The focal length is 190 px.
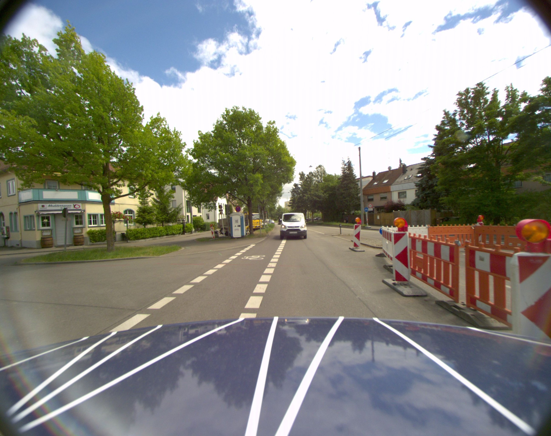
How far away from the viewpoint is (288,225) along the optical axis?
587 inches

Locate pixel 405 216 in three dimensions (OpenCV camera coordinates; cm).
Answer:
(1497, -42, 2238)

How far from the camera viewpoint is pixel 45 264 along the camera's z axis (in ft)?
29.8

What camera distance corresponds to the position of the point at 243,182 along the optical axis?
57.2 ft

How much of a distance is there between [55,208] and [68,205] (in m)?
0.83

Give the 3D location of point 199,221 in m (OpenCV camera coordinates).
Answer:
(-14.05, 0.24, 35.08)

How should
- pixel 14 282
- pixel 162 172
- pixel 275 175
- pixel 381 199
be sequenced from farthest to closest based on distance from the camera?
pixel 381 199 > pixel 275 175 > pixel 162 172 > pixel 14 282

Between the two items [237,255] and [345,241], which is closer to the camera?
[237,255]

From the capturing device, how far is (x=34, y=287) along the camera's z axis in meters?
5.80

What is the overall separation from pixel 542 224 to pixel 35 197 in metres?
36.5

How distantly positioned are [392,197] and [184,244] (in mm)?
34600

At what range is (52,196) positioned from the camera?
54.4 feet

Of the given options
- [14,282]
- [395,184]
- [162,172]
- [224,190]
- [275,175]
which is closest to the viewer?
[14,282]

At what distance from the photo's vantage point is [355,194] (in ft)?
125

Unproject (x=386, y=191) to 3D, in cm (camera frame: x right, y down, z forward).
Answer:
(2015, -524, 3558)

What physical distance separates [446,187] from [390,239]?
15.4 m

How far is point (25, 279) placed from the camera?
673 centimetres

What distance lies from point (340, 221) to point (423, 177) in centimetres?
2178

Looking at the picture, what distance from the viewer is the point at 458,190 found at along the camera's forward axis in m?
18.5

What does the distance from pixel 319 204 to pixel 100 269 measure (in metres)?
40.2

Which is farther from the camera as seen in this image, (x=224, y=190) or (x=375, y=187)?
(x=375, y=187)

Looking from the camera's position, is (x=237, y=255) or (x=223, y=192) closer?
(x=237, y=255)

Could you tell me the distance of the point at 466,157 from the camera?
48.9 ft
